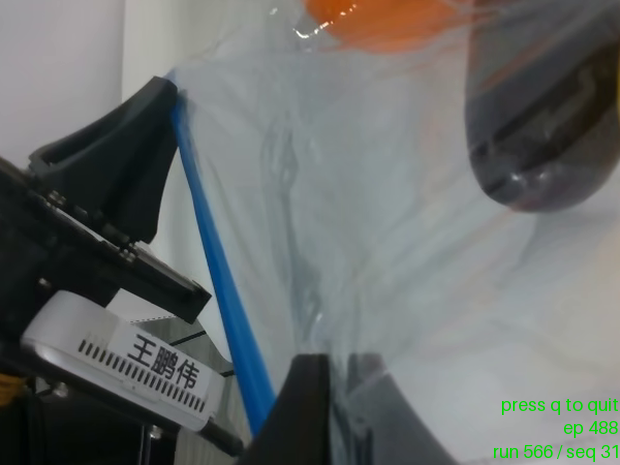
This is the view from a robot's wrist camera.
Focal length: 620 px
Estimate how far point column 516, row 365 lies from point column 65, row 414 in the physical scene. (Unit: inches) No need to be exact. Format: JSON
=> {"estimate_in": 19}
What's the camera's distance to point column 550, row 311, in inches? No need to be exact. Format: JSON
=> {"estimate_in": 10}
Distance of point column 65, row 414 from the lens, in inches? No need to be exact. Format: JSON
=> {"estimate_in": 23}
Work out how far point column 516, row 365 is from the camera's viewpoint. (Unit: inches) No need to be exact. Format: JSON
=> {"estimate_in": 10}
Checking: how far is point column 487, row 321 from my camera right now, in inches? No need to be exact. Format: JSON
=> {"estimate_in": 10}
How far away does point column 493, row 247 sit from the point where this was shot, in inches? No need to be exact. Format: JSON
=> {"estimate_in": 10}
